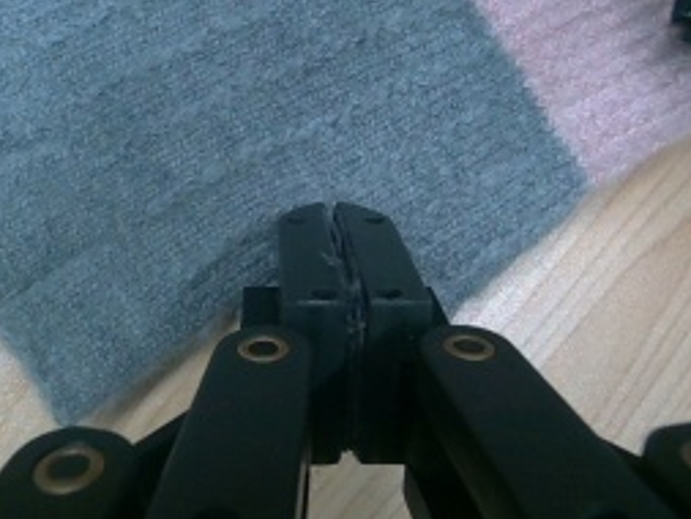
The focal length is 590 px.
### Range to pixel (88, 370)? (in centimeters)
Around 10.4 centimeters.

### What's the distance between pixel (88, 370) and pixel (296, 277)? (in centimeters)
Around 4.8 centimeters.

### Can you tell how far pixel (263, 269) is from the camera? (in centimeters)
Around 9.8 centimeters.

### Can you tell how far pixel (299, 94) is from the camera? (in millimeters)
Around 114 millimeters.

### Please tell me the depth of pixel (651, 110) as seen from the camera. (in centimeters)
Around 13.0 centimeters.

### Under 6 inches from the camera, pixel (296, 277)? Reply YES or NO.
YES.

